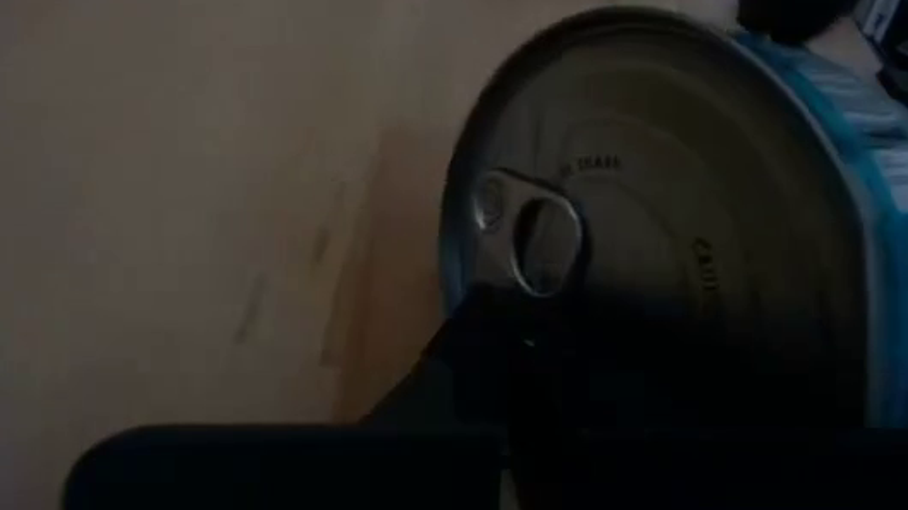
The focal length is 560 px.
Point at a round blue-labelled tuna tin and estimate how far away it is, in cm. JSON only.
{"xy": [751, 175], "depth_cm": 7.2}
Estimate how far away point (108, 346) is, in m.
0.093
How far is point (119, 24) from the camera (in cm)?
13.0
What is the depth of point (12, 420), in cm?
8.2
